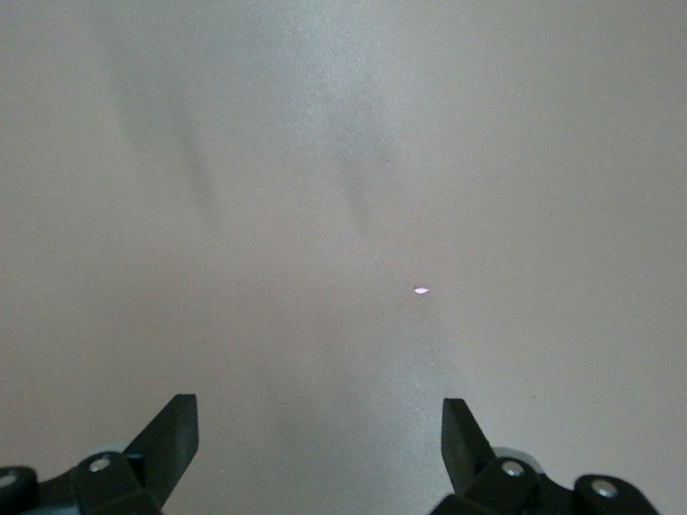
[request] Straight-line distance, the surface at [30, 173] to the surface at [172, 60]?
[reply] 0.119 m
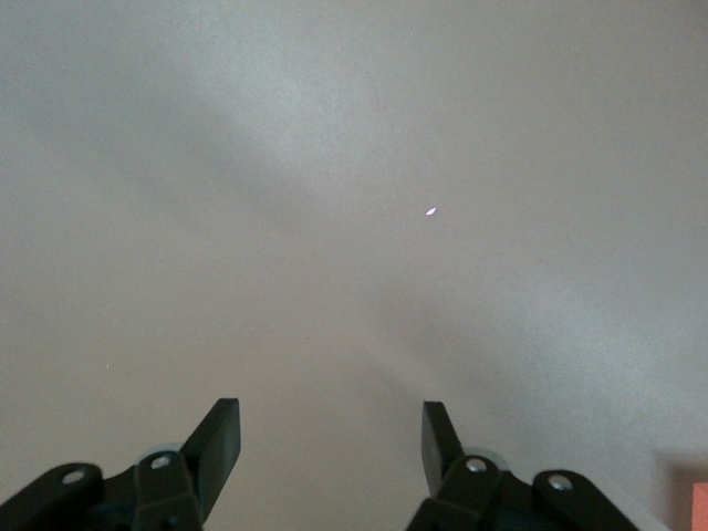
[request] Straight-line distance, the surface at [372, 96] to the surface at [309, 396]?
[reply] 0.259 m
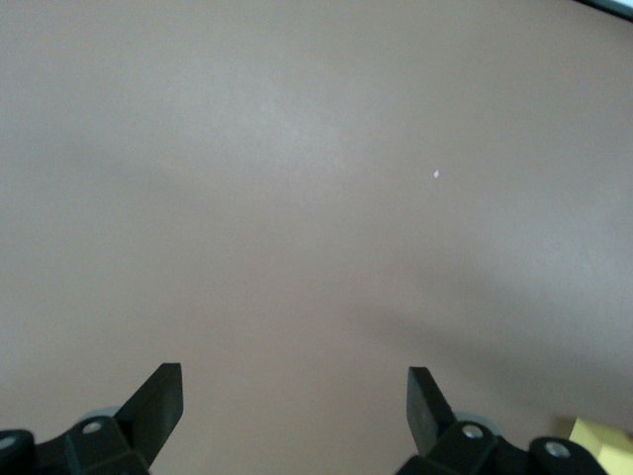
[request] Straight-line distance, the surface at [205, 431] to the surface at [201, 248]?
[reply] 0.295 m
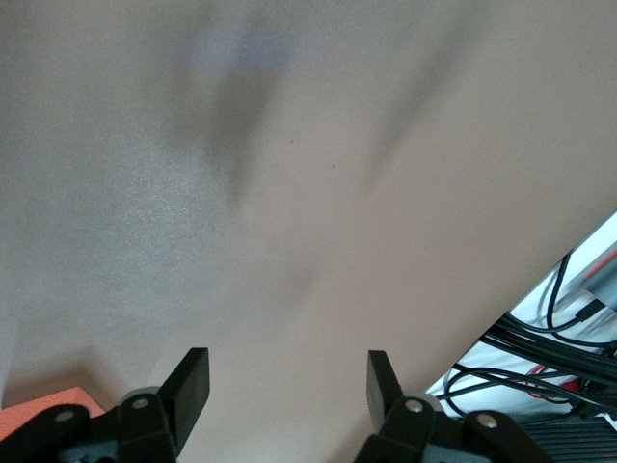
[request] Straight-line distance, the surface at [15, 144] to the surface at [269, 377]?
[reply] 0.222 m
